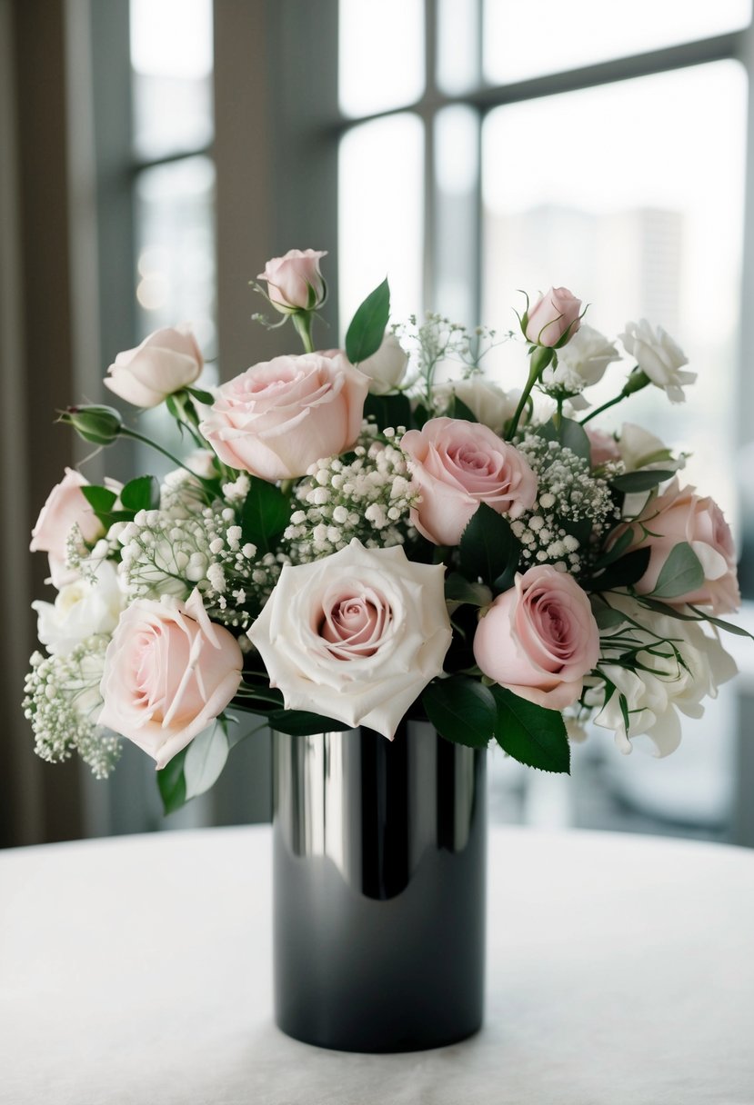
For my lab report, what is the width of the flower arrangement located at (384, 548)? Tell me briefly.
Somewhere near 35 centimeters.
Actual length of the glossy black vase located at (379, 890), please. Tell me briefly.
Around 17 centimeters, longest side.
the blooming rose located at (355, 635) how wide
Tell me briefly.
Close to 9 centimeters.
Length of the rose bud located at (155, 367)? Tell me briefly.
Maybe 5 centimeters.
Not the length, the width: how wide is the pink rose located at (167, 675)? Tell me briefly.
Best guess: 8 centimeters.
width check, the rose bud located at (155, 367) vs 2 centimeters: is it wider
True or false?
True
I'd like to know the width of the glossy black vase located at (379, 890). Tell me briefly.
roughly 11 centimeters
